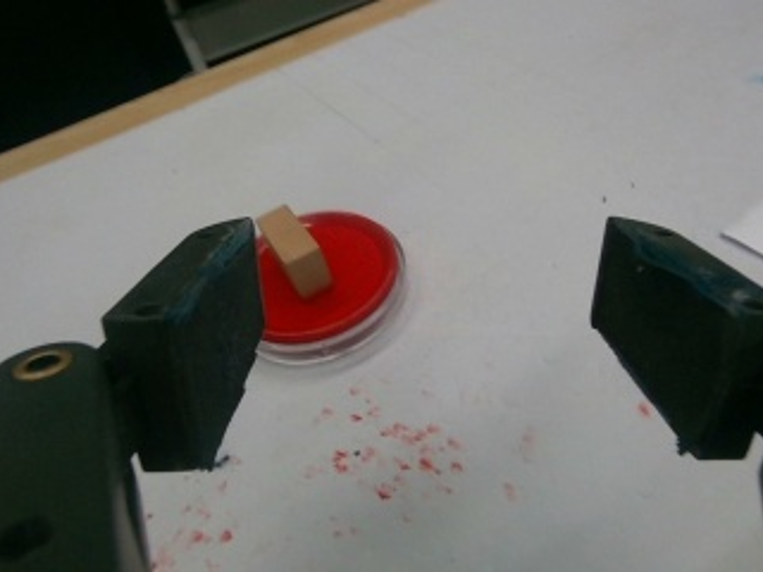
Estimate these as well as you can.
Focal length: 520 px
<question>I need the width of the small wooden block. (in mm)</question>
<answer>17 millimeters</answer>
<question>longest dimension the small wooden block
(in mm)</question>
<answer>40 millimeters</answer>
<question>Estimate the distance from the camera to the small wooden block. (in mm)</question>
<answer>199 millimeters</answer>
